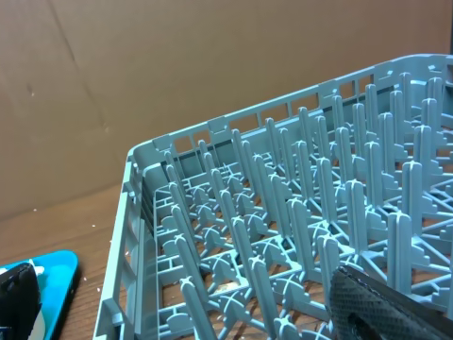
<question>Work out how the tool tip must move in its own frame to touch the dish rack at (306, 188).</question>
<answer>right 14.9 cm, down 10.6 cm, forward 26.0 cm</answer>
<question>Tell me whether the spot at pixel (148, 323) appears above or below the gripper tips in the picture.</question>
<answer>below</answer>
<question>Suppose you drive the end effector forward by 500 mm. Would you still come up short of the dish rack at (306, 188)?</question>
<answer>no</answer>
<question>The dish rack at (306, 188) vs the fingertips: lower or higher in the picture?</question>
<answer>higher</answer>
